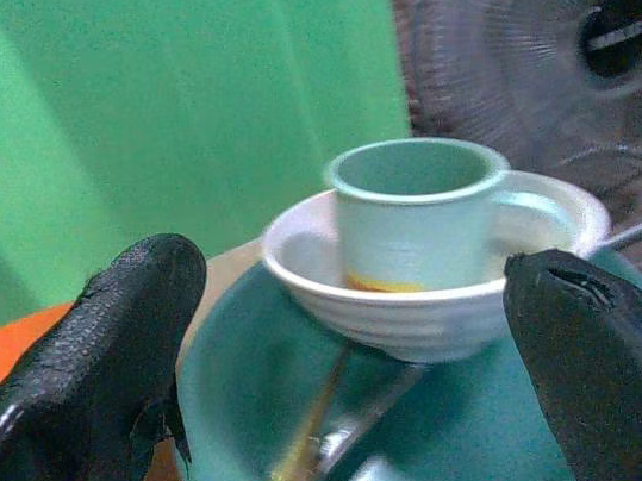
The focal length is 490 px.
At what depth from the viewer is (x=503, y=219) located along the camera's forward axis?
218 millimetres

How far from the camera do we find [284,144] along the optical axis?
0.370m

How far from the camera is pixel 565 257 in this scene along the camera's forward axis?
8.9cm

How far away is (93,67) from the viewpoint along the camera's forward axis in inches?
11.73

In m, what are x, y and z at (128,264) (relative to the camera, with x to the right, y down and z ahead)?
(-0.030, 0.004, 0.076)

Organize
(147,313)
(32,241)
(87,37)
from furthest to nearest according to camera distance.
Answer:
(32,241) > (87,37) > (147,313)

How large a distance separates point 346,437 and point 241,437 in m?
0.046

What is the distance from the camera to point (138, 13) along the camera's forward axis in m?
0.294

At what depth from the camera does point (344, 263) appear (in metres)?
0.237

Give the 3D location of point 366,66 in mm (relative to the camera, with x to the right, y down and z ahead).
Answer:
(34, -132, 367)

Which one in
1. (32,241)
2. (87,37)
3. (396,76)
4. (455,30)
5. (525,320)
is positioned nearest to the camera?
(525,320)

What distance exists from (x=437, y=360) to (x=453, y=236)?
0.058m

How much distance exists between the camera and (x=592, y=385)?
0.236 ft

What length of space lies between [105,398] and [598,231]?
0.196 meters

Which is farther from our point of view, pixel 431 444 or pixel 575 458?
pixel 431 444

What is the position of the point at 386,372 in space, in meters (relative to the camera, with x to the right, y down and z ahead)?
(0.032, 0.064, 0.239)

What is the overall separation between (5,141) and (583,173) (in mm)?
710

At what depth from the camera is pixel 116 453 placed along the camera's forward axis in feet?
0.219

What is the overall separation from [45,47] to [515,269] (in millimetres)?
301

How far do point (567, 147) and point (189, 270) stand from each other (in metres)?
0.669

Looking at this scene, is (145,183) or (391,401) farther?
(145,183)

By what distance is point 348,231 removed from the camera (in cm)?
22.5

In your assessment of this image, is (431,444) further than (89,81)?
No
